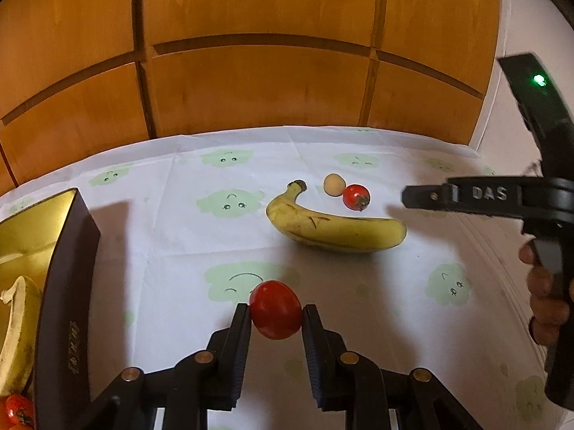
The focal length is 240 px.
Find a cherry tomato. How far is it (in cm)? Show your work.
Position in the image: (356, 197)
Edges: (343, 191), (369, 204)
Apparent size = sqrt((369 - 343)**2 + (204 - 191)**2) = 29 px
Physical size ~ 2.9 cm
Depth = focal length * physical size / apparent size = 240 * 2.9 / 29 = 24.0 cm
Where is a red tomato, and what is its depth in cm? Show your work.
Position in the image: (276, 309)
Edges: (267, 281), (284, 339)
Apparent size = sqrt((284 - 267)**2 + (339 - 281)**2) = 60 px
Physical size ~ 3.1 cm
Depth = focal length * physical size / apparent size = 240 * 3.1 / 60 = 12.4 cm
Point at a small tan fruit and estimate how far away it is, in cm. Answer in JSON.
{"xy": [333, 185], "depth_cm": 24.3}
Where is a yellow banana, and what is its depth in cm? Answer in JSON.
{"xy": [333, 228], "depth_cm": 18.1}
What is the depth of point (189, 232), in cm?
20.7
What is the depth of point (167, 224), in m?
0.211
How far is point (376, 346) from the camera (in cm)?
14.5
